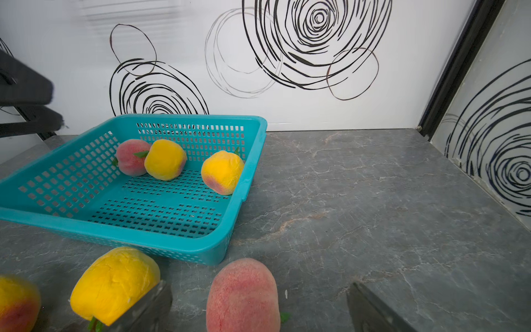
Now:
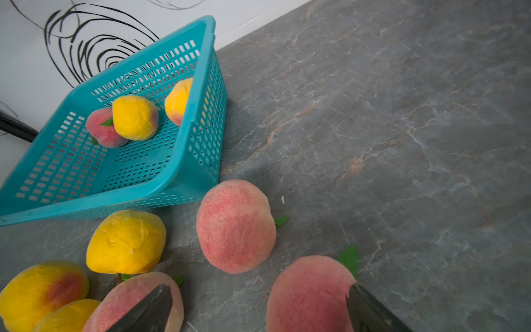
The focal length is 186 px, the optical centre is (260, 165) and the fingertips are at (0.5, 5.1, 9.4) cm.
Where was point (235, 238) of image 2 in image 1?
[251, 324]
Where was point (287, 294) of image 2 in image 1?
out of view
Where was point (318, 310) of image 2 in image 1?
out of view
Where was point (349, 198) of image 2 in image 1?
[348, 315]
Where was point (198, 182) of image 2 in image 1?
[219, 250]
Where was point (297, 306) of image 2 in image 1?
out of view
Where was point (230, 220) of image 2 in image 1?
[250, 303]
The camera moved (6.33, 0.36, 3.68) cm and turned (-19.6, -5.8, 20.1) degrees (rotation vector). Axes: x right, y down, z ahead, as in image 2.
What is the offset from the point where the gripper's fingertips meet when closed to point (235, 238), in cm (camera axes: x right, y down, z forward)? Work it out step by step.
In image 1: (251, 324)
Lens distortion: small
Corrected for the turn = (251, 324) rotated by (19.6, 5.8, -20.1) degrees = (305, 230)
Shift in x = 305 - 235 = 70 px
Pixels from centre = 305 - 260 = 45 px
Depth = (focal length × move right - pixels from centre × move ahead) / shift = (186 × 6.33 - 45 × 3.68) / 70 = (1177.38 - 165.6) / 70 = 1011.78 / 70 = 14.5 cm
Right of the camera ≈ -1.9 cm
Down from the camera ≈ 5.3 cm
Offset = (right, down, depth) - fingertips = (-1.9, 5.3, 14.5) - (0.5, 5.1, 9.4) = (-2.4, 0.2, 5.1) cm
Between the fingers? no
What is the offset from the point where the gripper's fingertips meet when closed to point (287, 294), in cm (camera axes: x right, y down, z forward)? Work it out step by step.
In image 1: out of view, so can't triangulate
Estimated depth ≈ 11.4 cm
Right of the camera ≈ 1.7 cm
Down from the camera ≈ 7.4 cm
Offset = (right, down, depth) - fingertips = (1.7, 7.4, 11.4) - (0.5, 5.1, 9.4) = (1.2, 2.3, 2.0) cm
Between the fingers? no
